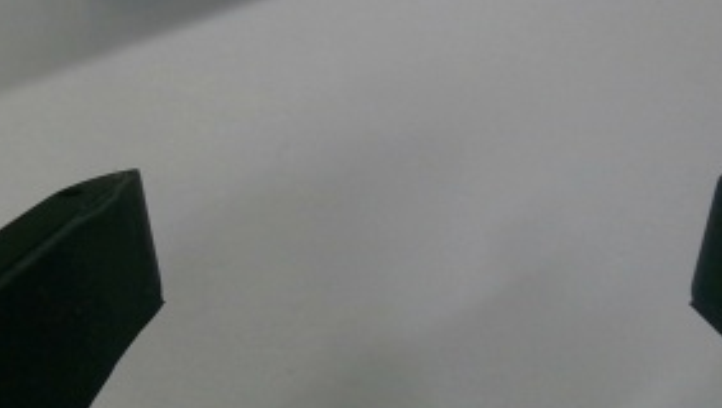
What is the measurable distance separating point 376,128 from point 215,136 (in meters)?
0.055

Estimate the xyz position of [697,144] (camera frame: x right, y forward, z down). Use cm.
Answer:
(12.0, 19.0, -2.1)

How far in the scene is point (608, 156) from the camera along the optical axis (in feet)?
0.614

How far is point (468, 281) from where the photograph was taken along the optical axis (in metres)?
0.161

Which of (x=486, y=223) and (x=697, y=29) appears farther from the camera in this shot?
(x=697, y=29)

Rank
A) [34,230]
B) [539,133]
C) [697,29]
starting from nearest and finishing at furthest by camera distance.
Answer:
[34,230] < [539,133] < [697,29]

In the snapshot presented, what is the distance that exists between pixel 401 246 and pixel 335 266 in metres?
0.021

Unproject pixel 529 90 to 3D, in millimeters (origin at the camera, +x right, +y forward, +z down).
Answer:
(64, 205, -43)

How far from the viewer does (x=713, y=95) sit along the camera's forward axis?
204mm

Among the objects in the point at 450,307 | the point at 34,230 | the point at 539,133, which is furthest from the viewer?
the point at 539,133

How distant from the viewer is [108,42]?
22.1 cm

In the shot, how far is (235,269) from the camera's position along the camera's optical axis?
6.44 inches

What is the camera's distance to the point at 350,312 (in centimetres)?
15.6

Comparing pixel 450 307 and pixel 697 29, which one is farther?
pixel 697 29

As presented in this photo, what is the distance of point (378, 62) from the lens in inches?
8.45

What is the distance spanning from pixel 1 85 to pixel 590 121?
0.215 m

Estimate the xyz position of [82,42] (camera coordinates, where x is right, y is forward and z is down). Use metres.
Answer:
(-0.108, 0.221, -0.063)

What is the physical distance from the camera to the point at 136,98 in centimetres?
20.4

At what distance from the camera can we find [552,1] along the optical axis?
237mm

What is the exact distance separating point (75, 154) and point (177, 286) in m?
0.065

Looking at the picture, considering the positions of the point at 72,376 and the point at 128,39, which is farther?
the point at 128,39

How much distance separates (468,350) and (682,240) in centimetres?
7.9

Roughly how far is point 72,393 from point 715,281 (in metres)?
0.098
